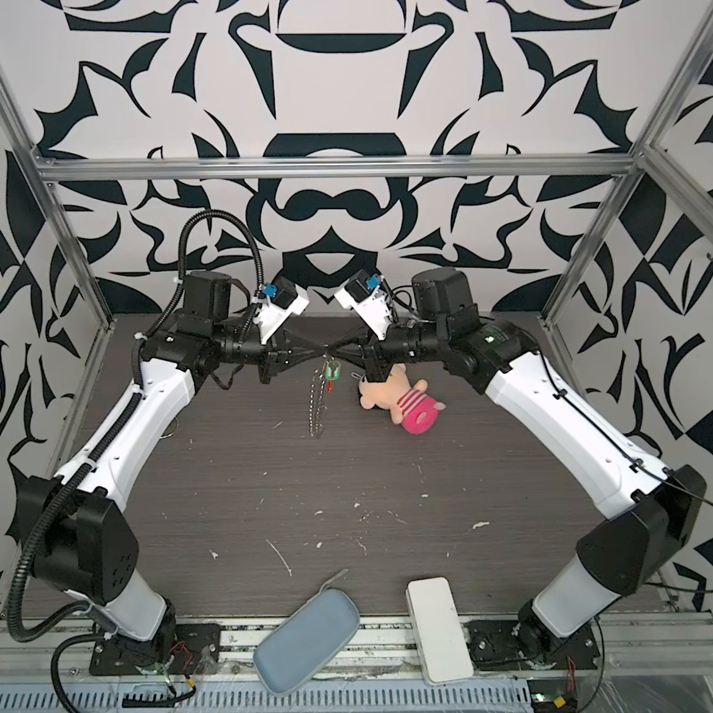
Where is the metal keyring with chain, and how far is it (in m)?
(317, 385), 0.791 m
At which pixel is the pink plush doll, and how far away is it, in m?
(410, 407), 0.987 m
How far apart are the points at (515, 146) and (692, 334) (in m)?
0.481
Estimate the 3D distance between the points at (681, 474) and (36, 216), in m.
1.174
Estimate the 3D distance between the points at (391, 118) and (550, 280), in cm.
61.7
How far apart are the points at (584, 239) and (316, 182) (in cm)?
65.0
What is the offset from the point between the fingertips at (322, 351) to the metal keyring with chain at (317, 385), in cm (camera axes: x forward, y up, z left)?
5.9, -5.6, 0.8
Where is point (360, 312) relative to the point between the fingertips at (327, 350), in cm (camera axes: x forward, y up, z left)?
-8.7, 4.9, -4.0
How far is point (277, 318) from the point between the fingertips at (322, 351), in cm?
10.9
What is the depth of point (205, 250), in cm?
113.9
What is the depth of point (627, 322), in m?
0.996
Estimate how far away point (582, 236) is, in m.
1.114
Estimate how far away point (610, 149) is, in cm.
96.9
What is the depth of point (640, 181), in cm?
96.8
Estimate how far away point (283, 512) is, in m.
0.902
